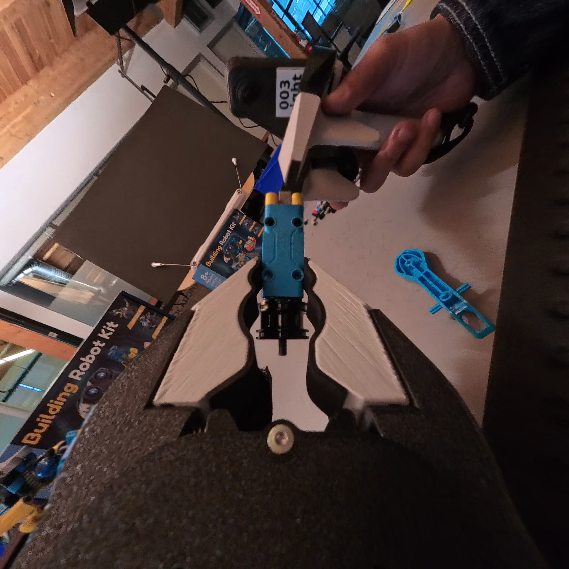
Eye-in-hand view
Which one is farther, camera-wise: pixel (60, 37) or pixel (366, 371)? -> pixel (60, 37)
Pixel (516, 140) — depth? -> 0.189 meters
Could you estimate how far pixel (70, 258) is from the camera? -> 3.931 meters
